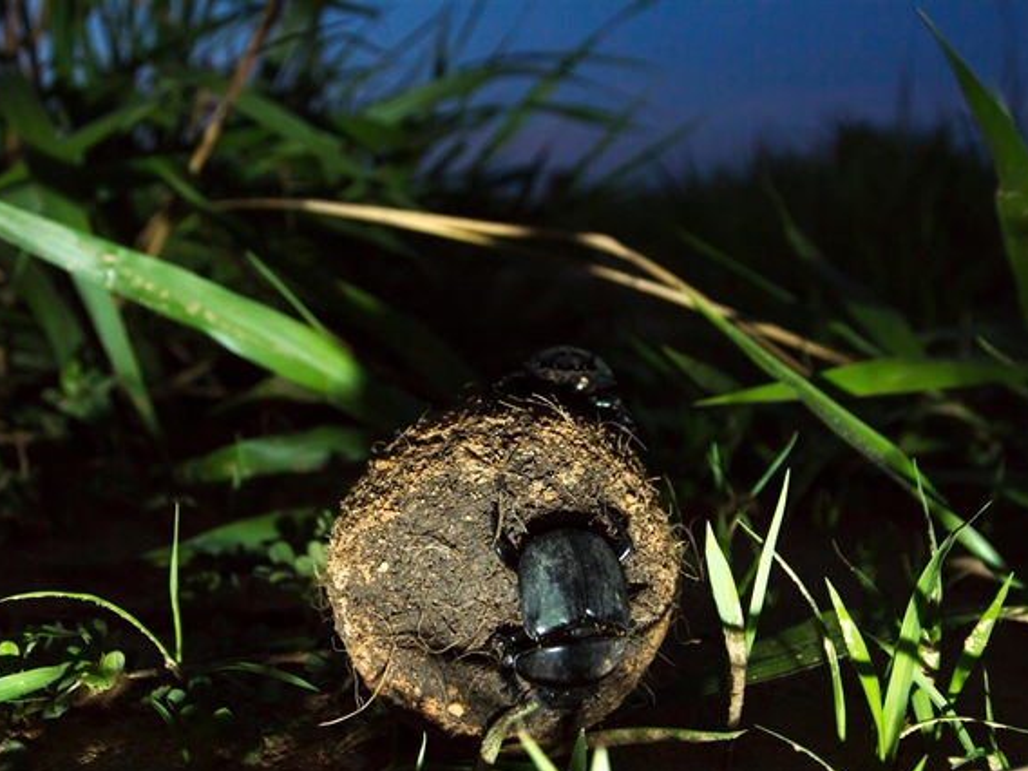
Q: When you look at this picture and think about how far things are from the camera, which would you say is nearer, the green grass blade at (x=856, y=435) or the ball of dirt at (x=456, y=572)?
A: the ball of dirt
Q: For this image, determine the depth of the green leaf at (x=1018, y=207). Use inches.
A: 10.7 inches
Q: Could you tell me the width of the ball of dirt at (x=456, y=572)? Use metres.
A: 0.047 metres
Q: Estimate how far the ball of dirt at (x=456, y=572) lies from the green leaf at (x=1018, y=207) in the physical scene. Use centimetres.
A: 13.7 centimetres
